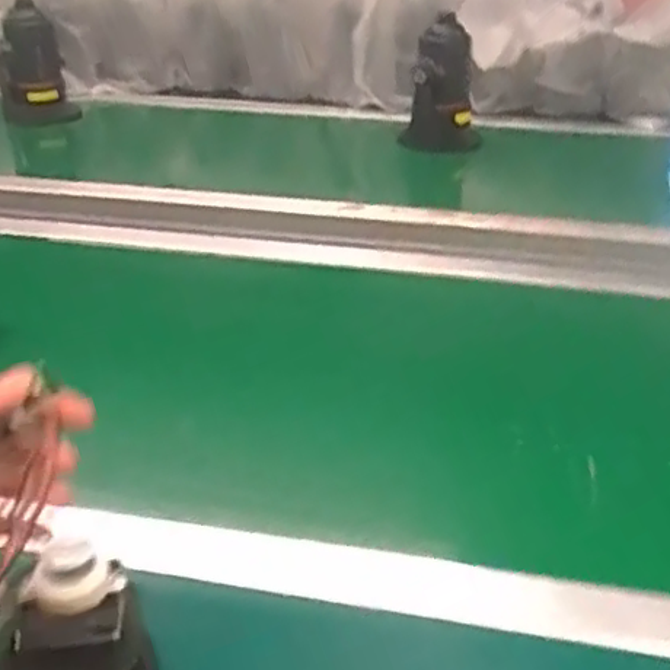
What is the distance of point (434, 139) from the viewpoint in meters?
1.19

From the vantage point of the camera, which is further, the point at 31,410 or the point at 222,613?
the point at 222,613

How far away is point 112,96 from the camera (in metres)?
1.39

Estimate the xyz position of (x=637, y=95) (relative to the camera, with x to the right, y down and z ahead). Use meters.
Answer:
(0.464, -0.368, 1.312)

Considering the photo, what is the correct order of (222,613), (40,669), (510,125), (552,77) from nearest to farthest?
(40,669)
(222,613)
(510,125)
(552,77)

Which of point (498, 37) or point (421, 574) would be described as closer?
point (421, 574)

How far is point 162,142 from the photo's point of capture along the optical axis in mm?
1339

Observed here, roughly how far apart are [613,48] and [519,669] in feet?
3.49

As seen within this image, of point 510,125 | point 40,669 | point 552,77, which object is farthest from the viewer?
point 552,77

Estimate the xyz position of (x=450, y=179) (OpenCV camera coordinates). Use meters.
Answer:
(0.164, -0.219, 1.209)

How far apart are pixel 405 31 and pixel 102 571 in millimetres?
1060

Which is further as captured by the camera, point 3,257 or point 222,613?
point 3,257

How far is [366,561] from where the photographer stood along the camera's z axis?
501 mm

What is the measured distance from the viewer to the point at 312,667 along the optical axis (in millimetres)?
427

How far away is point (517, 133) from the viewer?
1.17m

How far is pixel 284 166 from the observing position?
132.8 cm

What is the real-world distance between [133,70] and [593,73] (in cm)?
76.0

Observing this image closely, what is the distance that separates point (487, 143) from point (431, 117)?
0.276 ft

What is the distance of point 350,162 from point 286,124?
11.7 cm

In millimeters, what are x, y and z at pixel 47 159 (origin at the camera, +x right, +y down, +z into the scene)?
(-450, -275, 1359)

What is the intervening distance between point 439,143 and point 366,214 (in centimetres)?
27.0

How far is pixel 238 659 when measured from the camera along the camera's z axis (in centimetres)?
43.5

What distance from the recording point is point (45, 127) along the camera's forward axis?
1285 mm
